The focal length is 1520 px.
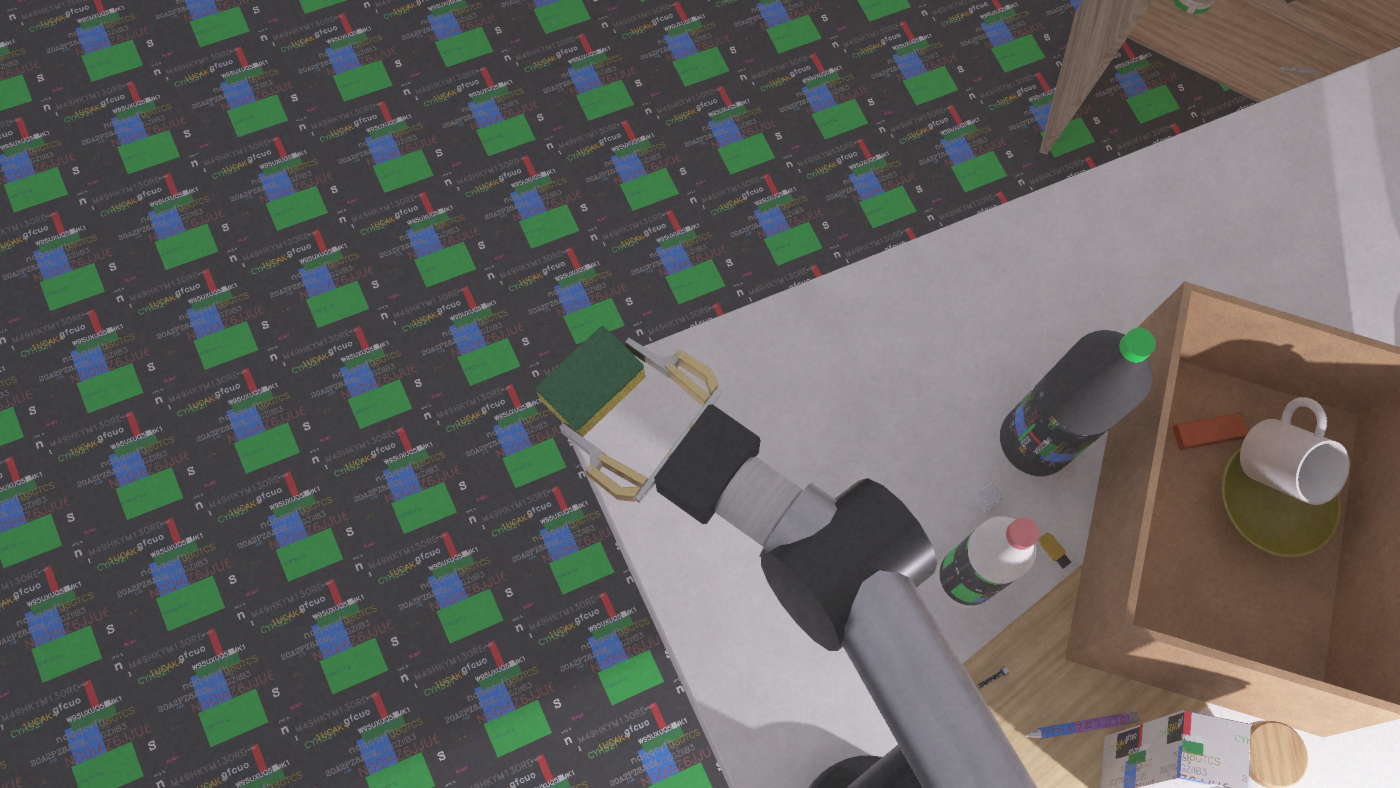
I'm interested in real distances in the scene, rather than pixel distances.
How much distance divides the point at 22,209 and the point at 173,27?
408 mm

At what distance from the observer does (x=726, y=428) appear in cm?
139.3

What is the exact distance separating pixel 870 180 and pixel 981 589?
1214mm

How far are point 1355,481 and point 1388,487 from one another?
83 mm

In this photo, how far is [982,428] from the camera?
175.9 centimetres

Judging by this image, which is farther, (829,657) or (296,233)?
(296,233)

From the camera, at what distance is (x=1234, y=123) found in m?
1.939

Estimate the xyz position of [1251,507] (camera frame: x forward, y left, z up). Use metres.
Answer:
(1.756, -0.636, -0.131)

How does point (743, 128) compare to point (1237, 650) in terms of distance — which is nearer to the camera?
point (1237, 650)

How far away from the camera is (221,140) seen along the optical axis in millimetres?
2548

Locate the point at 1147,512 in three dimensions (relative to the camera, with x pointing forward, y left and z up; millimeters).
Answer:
(1564, -460, -122)

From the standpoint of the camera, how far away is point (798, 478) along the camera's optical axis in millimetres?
1713

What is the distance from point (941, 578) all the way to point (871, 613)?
0.371 meters

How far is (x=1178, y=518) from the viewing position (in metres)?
1.746

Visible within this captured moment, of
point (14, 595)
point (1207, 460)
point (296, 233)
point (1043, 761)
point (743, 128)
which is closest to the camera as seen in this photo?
point (1043, 761)

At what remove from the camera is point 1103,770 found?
1.635 metres

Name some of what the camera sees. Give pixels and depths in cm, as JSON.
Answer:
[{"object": "mug", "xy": [1286, 451], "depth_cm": 166.4}]

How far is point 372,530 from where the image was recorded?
235.9 cm
